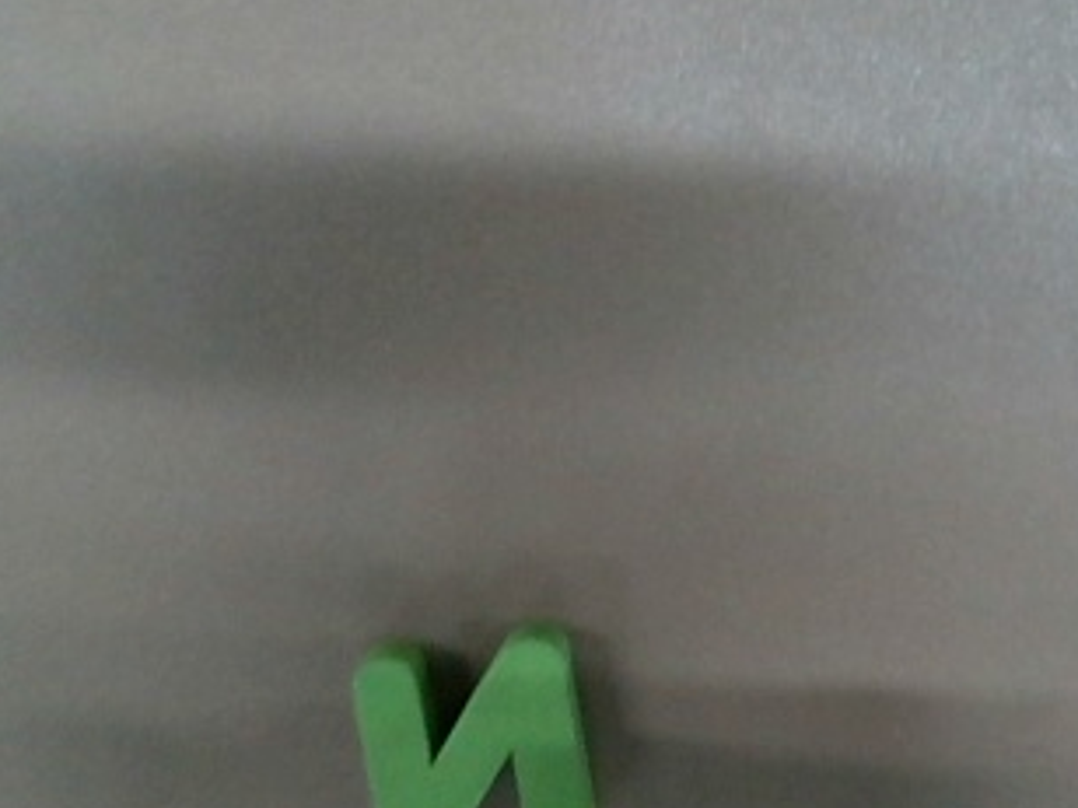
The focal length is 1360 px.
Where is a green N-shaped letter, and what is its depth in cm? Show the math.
Location: (428, 788)
Endpoints: (364, 768), (582, 737)
Size in the image = √((582 - 364)² + (768 - 737)²) = 220 px
Physical size ≈ 3.0 cm
Depth = focal length × physical size / size in the image = 1360 × 3.0 / 220 = 18.5 cm
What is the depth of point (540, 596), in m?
0.189
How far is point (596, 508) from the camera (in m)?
0.187
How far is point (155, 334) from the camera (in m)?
0.186
